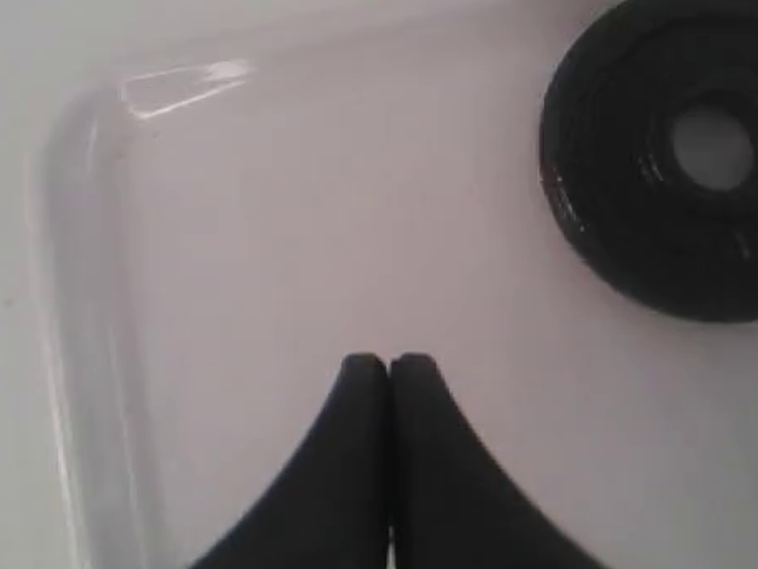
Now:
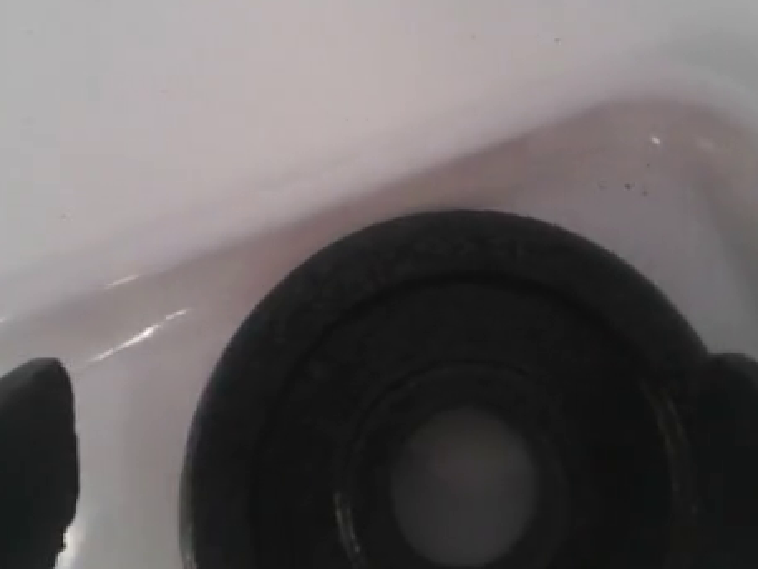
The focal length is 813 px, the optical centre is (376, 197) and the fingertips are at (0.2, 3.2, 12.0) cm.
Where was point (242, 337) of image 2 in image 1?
[589, 34]
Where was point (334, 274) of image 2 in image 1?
[649, 6]
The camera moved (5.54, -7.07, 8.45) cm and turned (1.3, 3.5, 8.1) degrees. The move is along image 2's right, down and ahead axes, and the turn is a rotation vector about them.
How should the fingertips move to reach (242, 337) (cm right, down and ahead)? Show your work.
In image 1: (589, 34)
Lens distortion: small
With the camera's turn undone = (589, 34) rotated by (-1.3, -3.5, -8.1) degrees = (513, 31)
Shift in y = 31 - 337 = -306 px
Pixels from centre = 31 - 197 = -166 px
Depth = (focal length × move down - pixels from centre × move ahead) / shift = (813 × (-7.07) - (-166) × 8.45) / (-306) = (-5747.91 - (-1402.7)) / (-306) = -4345.21 / (-306) = 14.2 cm
Right of the camera = (x - centre x) × depth / focal length = (242 - 376) × 14.2 / 813 = -2.3 cm
Down from the camera = (y - centre y) × depth / focal length = (337 - 197) × 14.2 / 813 = 2.4 cm
Offset = (right, down, depth) - fingertips = (-2.3, 2.4, 14.2) - (0.2, 3.2, 12.0) = (-2.5, -0.8, 2.2) cm
Between the fingers? no
